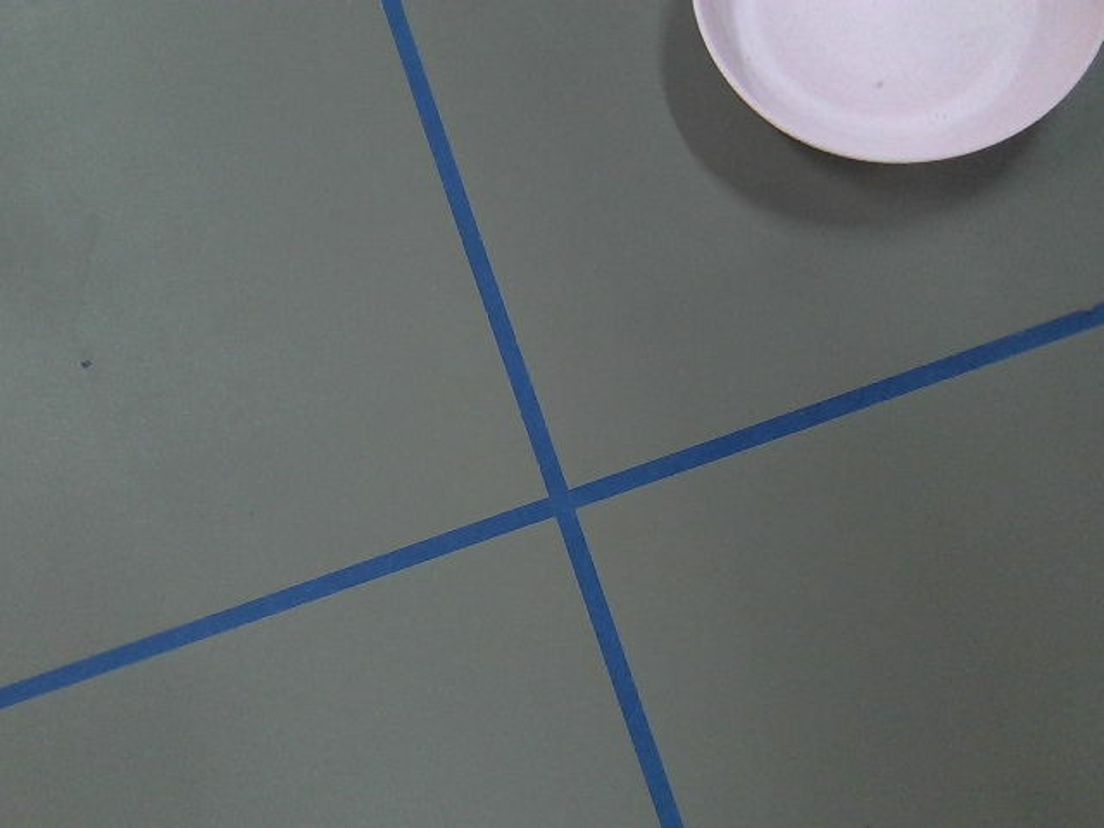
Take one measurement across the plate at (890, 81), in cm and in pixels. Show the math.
Actual size ≈ 16.4 cm
Opposite edges: (728, 81), (1077, 81)
Size in pixels = 1077 − 728 = 349 px
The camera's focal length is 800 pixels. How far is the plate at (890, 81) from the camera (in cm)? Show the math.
Distance = focal length × actual size / size in pixels = 800 × 16.4 / 349 = 37.6 cm
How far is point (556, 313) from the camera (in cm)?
40.3
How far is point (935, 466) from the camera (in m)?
0.38
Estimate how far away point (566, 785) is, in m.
0.38
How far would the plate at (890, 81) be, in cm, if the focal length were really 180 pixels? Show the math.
Distance = focal length × actual size / size in pixels = 180 × 16.4 / 349 = 8.5 cm
